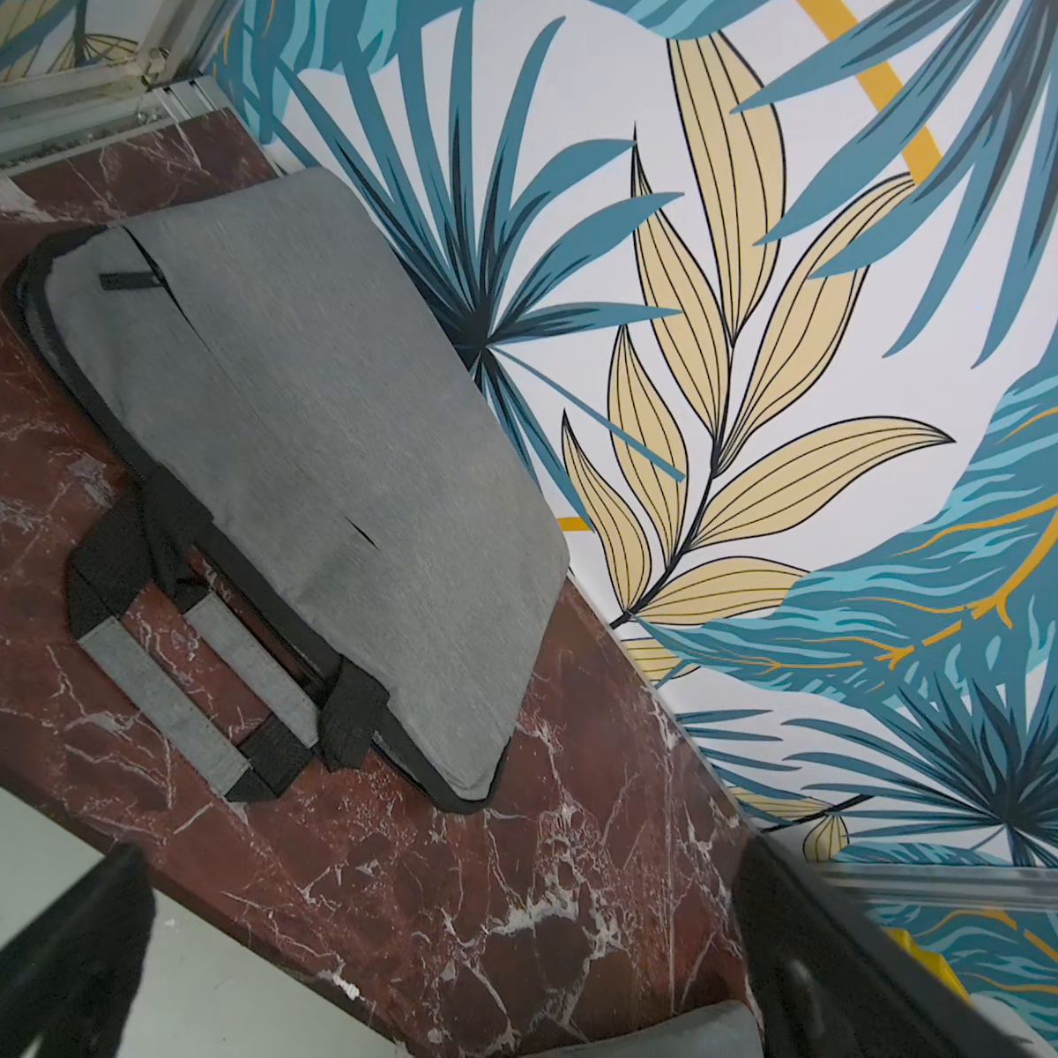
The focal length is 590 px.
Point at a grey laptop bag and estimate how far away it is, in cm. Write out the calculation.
Location: (236, 332)
Edges: (219, 198), (362, 760)
Size in pixels = sqrt((362 - 219)**2 + (760 - 198)**2) = 580 px
Actual size ~ 34.1 cm
Depth = focal length * actual size / size in pixels = 590 * 34.1 / 580 = 34.7 cm
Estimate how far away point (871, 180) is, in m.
0.393
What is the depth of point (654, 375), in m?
0.519
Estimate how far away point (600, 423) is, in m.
0.563
